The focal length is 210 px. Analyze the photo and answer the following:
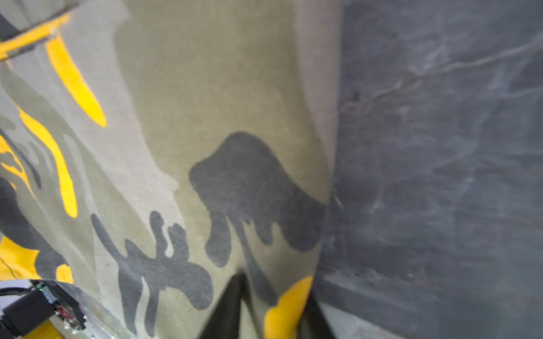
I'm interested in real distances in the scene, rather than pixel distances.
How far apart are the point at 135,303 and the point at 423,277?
18.6 cm

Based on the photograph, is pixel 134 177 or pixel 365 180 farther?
pixel 134 177

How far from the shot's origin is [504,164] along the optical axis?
0.168 ft

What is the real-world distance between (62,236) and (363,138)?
9.45 inches

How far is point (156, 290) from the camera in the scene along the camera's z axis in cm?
13.3

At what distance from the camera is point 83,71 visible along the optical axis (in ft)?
0.25

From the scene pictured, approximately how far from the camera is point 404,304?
76 mm

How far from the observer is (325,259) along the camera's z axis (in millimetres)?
85

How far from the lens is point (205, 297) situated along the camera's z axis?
0.359 ft

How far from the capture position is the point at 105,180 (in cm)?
10.7

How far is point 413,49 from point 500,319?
77 millimetres

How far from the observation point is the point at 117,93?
0.07 m

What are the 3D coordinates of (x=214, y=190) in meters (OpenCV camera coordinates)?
(-0.021, 0.007, 0.079)

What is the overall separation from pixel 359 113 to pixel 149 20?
0.209 feet

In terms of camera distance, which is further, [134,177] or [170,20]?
[134,177]

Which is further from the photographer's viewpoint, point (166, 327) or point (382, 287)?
point (166, 327)

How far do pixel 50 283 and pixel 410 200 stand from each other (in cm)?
60.0

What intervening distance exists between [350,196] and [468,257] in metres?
0.04

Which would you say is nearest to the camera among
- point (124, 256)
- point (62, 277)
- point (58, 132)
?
point (58, 132)

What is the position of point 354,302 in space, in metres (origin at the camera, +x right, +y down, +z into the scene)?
(0.033, 0.050, 0.086)

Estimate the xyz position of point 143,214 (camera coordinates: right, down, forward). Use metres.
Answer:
(-0.065, 0.021, 0.104)

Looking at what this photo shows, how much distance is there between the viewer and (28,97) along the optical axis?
0.363 feet

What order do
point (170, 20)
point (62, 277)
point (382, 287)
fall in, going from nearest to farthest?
point (170, 20), point (382, 287), point (62, 277)
